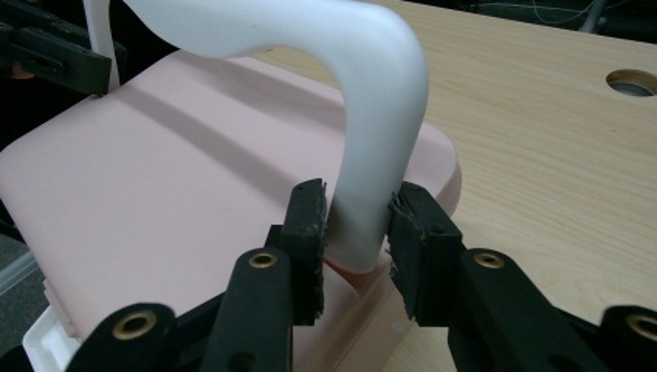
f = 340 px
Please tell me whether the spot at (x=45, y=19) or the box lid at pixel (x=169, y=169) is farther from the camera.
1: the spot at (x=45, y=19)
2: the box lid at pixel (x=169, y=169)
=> 1
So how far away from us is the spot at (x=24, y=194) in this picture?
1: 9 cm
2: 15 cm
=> 2
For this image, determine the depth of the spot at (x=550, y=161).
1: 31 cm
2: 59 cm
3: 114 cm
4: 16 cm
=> 1
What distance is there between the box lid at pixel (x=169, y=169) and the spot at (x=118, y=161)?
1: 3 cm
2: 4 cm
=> 1
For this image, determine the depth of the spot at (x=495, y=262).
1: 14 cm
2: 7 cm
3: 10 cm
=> 2
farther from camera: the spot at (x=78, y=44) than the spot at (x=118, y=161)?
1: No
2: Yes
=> 2
